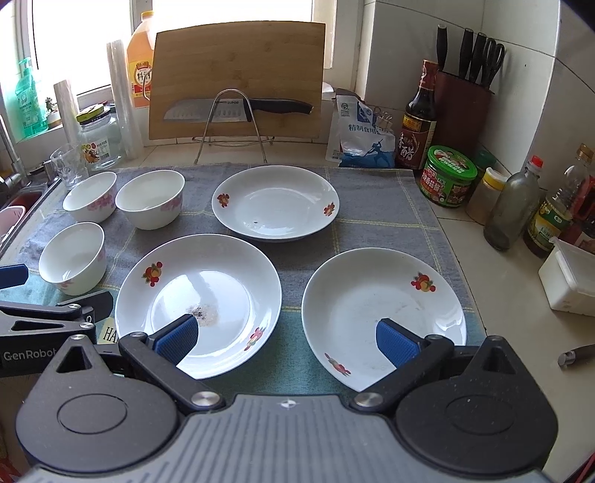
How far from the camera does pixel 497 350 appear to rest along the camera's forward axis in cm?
6.9

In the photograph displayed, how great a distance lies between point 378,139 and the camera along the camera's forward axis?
49.1 centimetres

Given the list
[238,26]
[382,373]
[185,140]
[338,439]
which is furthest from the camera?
[185,140]

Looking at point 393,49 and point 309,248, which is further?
point 393,49

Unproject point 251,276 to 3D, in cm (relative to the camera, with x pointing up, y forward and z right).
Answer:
(-2.4, 31.1, -4.0)

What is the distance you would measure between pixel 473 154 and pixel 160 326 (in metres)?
0.639

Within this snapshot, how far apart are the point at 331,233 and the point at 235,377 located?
23.3 cm

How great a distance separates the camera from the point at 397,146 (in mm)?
510

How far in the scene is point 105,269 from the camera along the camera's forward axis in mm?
327

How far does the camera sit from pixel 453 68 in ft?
1.337

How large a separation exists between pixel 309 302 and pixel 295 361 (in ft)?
0.199

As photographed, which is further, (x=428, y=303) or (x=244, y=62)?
(x=244, y=62)

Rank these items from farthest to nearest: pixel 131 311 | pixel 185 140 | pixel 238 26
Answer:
pixel 185 140 > pixel 238 26 > pixel 131 311

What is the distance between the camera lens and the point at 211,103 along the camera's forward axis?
46.5 centimetres

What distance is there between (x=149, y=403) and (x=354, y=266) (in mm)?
290

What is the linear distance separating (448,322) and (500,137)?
400mm

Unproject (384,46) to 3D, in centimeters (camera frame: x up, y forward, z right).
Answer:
(43.0, 42.7, 20.0)

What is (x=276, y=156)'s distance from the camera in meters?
0.547

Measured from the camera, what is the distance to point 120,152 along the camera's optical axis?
0.550 meters

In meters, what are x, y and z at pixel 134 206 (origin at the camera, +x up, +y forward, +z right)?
(0.079, 0.389, -0.244)

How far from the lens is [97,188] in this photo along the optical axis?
41.4 cm

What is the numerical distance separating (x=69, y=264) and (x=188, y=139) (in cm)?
41.6

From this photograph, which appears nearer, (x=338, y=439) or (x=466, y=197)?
(x=338, y=439)
